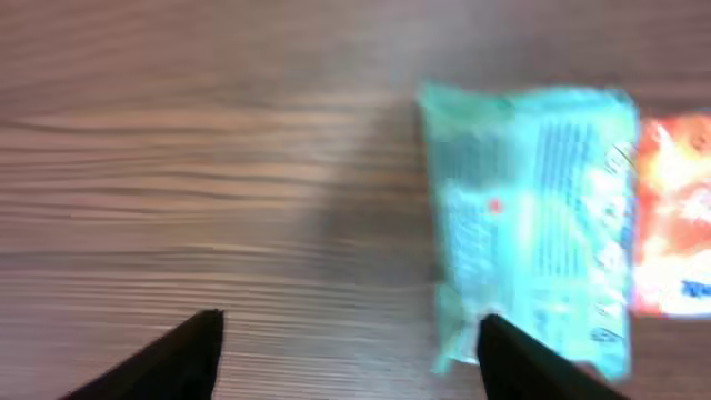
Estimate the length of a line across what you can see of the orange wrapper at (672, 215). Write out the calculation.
Real size ≈ 7.5 cm
Endpoints: (672, 116), (672, 316)
Size in pixels = 316 − 116 = 200 px
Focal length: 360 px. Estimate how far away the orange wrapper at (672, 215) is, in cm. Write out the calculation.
Depth = focal length × real size / size in pixels = 360 × 7.5 / 200 = 13.5 cm
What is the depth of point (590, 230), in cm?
13.1
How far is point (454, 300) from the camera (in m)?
0.15
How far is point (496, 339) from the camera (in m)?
0.08
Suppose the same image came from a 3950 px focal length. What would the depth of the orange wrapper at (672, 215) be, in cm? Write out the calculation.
Depth = focal length × real size / size in pixels = 3950 × 7.5 / 200 = 148.1 cm
